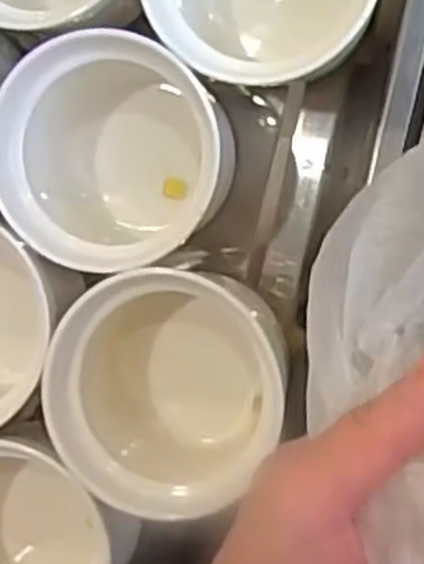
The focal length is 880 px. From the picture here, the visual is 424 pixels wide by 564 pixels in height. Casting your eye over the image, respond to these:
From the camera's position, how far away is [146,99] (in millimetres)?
415

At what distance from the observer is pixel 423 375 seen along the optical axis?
23.3cm

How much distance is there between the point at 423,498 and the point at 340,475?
1.04 inches

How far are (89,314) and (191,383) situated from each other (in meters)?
0.081

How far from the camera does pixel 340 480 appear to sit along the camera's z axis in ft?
0.766

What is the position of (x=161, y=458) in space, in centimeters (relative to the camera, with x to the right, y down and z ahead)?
(-2.2, 7.8, 40.9)

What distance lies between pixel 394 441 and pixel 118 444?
0.198m

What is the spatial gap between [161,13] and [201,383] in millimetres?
175

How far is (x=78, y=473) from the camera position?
0.371m

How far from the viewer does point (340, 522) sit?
0.775ft

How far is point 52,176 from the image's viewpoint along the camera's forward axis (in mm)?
414

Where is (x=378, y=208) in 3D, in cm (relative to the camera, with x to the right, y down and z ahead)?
(4.8, -2.1, 25.2)

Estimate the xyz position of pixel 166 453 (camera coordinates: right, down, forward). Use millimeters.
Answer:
(-20, 76, 411)

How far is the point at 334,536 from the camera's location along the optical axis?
0.236m

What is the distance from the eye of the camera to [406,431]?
0.231 meters

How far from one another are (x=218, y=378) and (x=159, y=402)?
30 millimetres

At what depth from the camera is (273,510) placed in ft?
0.780

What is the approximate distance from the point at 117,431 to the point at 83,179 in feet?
0.382
